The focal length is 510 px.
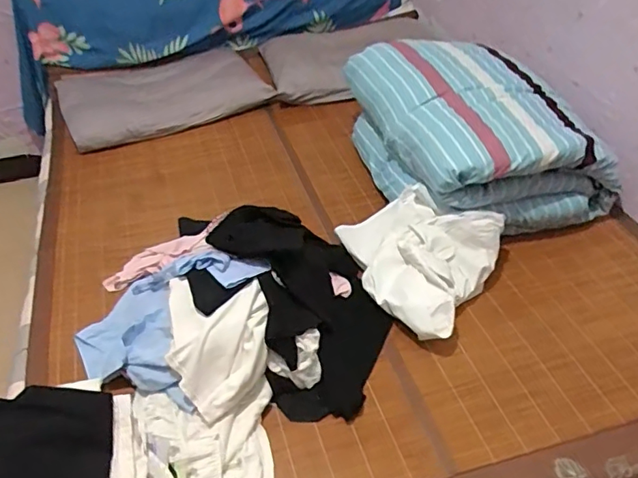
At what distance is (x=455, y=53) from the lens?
1.490 m

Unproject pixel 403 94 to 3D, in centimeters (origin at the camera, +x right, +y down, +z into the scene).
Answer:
(21.7, -37.7, 137.1)

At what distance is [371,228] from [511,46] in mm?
879

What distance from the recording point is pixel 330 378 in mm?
1020

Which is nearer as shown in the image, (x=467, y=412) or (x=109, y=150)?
(x=467, y=412)

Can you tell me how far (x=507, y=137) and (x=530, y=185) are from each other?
0.139 metres

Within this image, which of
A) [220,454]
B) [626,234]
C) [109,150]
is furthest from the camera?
[109,150]

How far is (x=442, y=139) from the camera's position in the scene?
4.048ft

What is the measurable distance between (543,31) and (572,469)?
4.143 feet

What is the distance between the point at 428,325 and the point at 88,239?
36.86 inches

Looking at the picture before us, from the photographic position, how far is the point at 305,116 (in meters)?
1.881

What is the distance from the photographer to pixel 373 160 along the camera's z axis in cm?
150.9

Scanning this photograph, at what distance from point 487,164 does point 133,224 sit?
3.114 ft

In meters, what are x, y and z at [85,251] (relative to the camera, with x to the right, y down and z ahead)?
(-0.639, 0.033, 1.354)

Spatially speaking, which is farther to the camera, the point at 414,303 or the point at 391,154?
the point at 391,154

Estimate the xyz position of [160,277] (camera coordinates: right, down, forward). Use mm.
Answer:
(-353, 85, 1112)

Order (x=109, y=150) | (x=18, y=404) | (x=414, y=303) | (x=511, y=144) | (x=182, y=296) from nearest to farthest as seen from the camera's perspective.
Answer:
(x=18, y=404) → (x=182, y=296) → (x=414, y=303) → (x=511, y=144) → (x=109, y=150)

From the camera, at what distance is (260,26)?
2107mm

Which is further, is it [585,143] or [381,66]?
[381,66]

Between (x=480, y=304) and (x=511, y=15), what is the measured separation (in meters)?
1.037

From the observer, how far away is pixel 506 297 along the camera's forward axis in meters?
1.214

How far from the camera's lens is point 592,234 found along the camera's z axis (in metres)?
1.363

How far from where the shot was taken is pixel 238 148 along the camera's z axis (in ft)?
5.548
